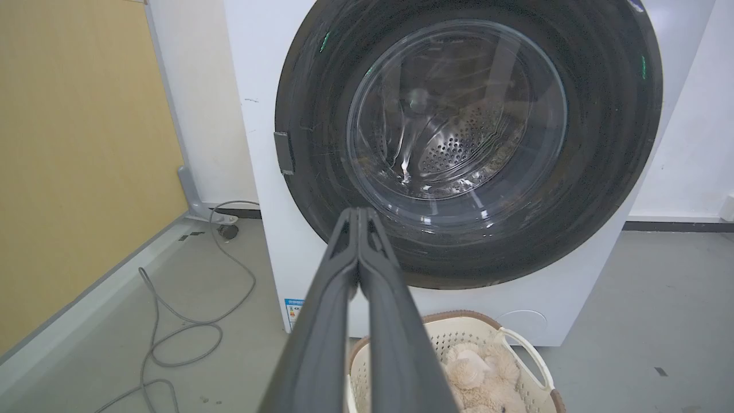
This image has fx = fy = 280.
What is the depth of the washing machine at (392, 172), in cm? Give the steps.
Actual size ~ 54.9 cm
Edges: (254, 172), (644, 172)
Size in the image = 644 - 254 = 390 px
Depth = focal length * actual size / size in the image = 280 * 54.9 / 390 = 39.4 cm
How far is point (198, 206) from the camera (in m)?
1.050
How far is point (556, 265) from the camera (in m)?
0.484
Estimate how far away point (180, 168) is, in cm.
98.4
